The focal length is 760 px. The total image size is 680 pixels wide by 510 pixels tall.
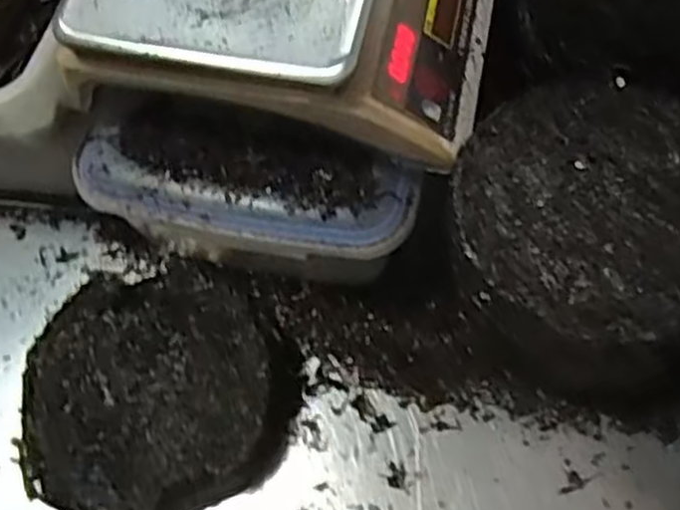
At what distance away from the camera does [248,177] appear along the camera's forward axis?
0.63 metres

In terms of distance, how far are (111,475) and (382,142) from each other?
1.157ft

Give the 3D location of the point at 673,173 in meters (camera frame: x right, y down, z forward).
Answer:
(0.251, -0.062, 0.563)

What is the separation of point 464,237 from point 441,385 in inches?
8.26

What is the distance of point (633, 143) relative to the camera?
1.888 feet

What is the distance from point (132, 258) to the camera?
31.44 inches

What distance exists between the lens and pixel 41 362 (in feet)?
2.22

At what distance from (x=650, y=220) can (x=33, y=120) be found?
0.52 meters

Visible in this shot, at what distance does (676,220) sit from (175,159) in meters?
0.40

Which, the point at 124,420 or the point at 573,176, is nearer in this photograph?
the point at 573,176

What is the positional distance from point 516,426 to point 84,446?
379 mm

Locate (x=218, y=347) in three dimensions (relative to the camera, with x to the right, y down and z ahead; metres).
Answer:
(-0.107, 0.078, 0.677)

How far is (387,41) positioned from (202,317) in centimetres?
29.6

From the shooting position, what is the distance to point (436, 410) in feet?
2.37

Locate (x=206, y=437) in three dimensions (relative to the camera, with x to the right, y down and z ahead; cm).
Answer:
(-11.1, 14.9, 64.9)

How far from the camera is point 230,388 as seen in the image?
0.66 metres

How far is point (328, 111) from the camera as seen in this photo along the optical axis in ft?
1.85

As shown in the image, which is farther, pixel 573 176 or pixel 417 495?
pixel 417 495

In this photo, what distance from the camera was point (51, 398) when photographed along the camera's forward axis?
66.7 cm

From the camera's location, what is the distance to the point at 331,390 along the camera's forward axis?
73.4cm
